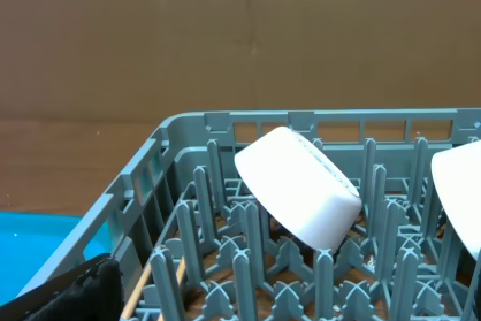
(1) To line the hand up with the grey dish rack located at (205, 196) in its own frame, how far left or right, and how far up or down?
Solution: left: 85 millimetres; down: 115 millimetres
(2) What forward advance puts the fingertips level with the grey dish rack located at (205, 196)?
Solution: 211 millimetres
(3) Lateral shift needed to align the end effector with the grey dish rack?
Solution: left: 85 millimetres
